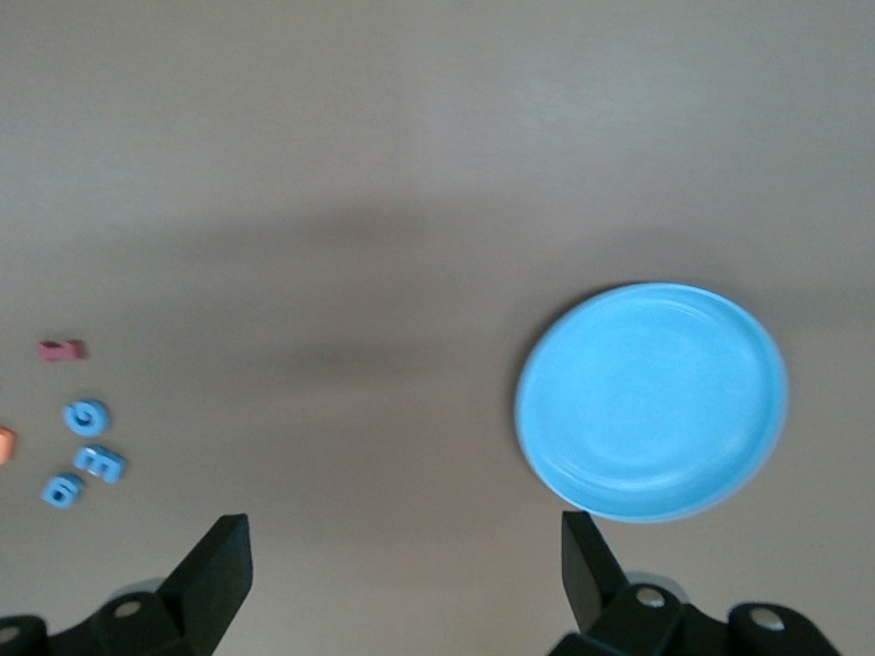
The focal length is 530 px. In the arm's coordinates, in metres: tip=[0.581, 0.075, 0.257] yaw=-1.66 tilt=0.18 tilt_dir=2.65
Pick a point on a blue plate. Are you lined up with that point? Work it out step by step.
Blue plate: at (654, 401)
Going straight down, the gripper lands at: (446, 315)
Offset right in the picture ~ 0.165 m
Offset up in the picture ~ -0.070 m
Picture right, in the arm's axes = (cos(yaw), sin(yaw)) = (cos(-1.66), sin(-1.66)) = (-0.089, -0.996)
Picture up, in the arm's axes = (-sin(yaw), cos(yaw)) = (0.996, -0.089)
Move = offset right * picture right + offset up * picture up = 0.165 * (-0.089, -0.996) + (-0.070) * (0.996, -0.089) = (-0.084, -0.158) m
Target = tip + move = (0.581, 0.075) + (-0.084, -0.158) = (0.497, -0.083) m
Length of the move = sqrt((-0.084)**2 + (-0.158)**2) = 0.179 m
Lined up (within 0.02 m)? 0.179 >= 0.02, so no
